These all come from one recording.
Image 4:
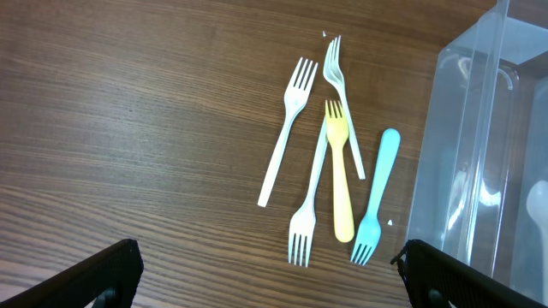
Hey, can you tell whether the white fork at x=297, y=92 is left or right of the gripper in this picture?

Right.

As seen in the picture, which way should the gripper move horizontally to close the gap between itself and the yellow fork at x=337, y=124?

Right.

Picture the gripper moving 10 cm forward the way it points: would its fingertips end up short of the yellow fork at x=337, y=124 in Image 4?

Yes.

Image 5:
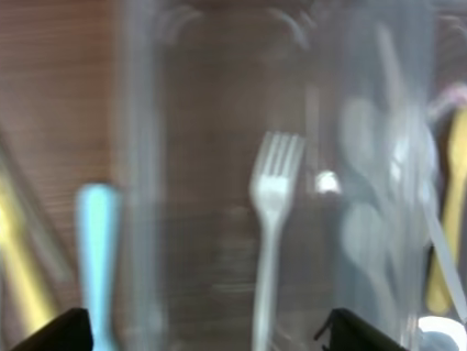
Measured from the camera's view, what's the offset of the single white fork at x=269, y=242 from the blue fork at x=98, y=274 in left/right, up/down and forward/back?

Right: 12.2 cm; up: 2.1 cm; forward: 1.0 cm.

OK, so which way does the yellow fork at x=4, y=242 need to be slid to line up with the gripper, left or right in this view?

Right.

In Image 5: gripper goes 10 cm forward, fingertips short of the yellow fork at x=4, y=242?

Yes.

